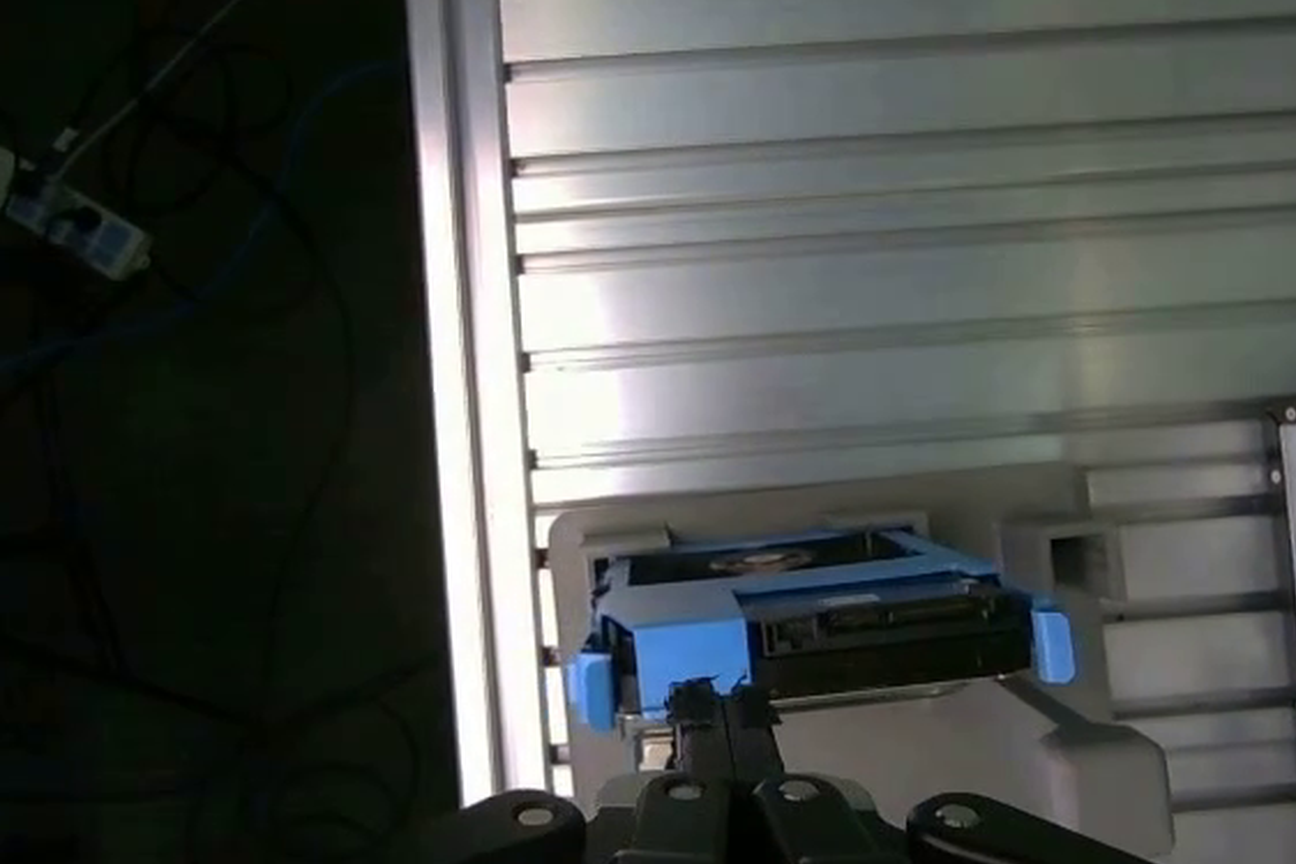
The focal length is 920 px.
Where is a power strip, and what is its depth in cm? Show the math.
Location: (63, 217)
Opposite edges: (49, 240), (77, 193)
Apparent size = sqrt((77 - 49)^2 + (240 - 193)^2) = 55 px
Physical size ≈ 6.9 cm
Depth = focal length * physical size / apparent size = 920 * 6.9 / 55 = 115.4 cm
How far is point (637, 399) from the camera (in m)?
0.37
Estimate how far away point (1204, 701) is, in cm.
36.8
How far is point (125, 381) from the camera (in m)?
1.15
